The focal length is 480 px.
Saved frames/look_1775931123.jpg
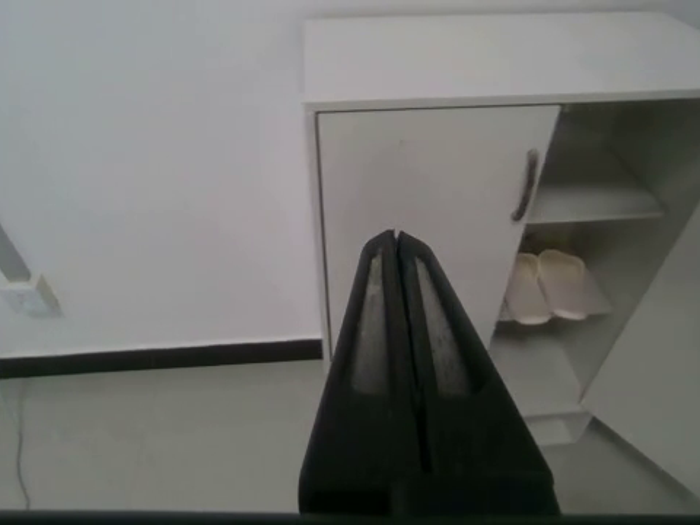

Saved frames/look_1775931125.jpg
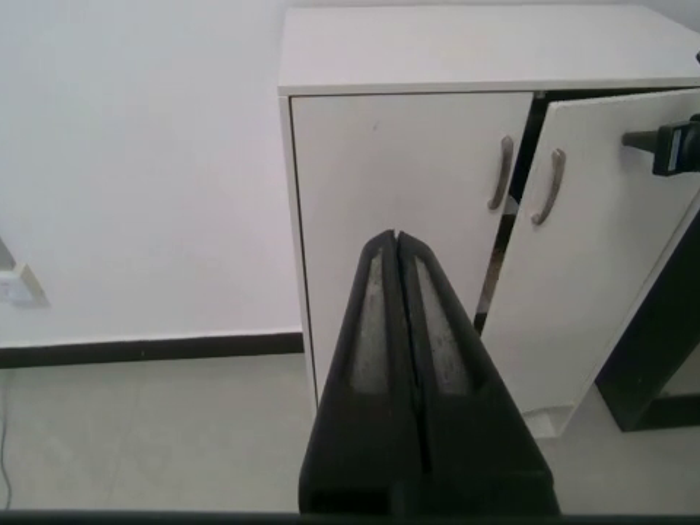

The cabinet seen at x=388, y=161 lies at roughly 473 mm from the camera.
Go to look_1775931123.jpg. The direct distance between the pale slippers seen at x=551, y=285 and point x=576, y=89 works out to 435 mm.
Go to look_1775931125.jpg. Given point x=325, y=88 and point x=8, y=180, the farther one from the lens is point x=8, y=180.
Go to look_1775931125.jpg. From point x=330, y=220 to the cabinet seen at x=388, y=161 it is 91 mm.
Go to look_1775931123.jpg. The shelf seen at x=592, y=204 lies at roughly 643 mm from the camera.
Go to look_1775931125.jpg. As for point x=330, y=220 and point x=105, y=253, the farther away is point x=105, y=253.
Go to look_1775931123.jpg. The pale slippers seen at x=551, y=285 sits 800 mm from the camera.
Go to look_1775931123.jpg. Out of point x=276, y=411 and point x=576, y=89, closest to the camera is point x=576, y=89.
